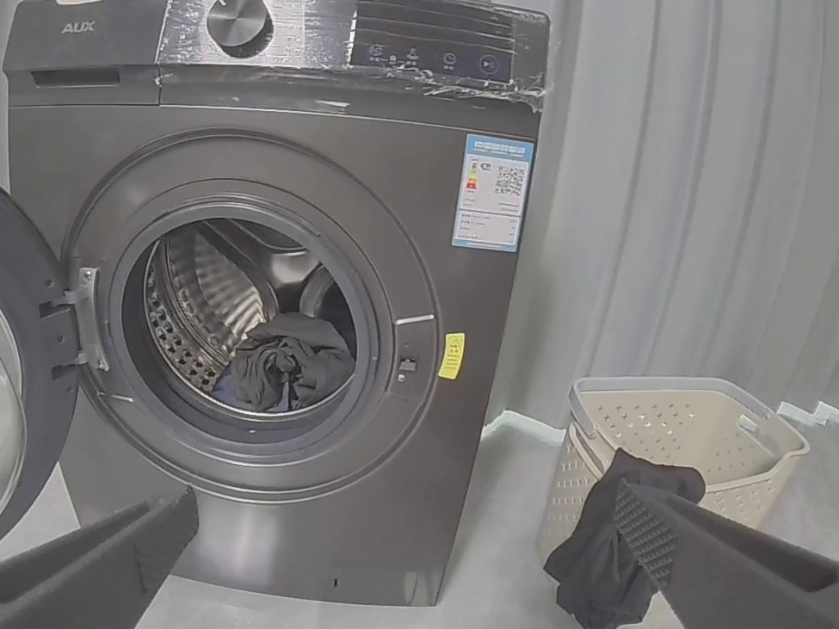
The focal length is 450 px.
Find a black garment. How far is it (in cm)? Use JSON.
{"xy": [297, 359], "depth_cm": 63.9}
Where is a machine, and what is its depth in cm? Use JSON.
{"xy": [234, 166], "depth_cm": 43.5}
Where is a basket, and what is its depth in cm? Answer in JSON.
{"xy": [710, 428], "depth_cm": 75.3}
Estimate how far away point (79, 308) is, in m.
0.472
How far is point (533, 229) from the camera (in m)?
1.015
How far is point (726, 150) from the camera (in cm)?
96.4
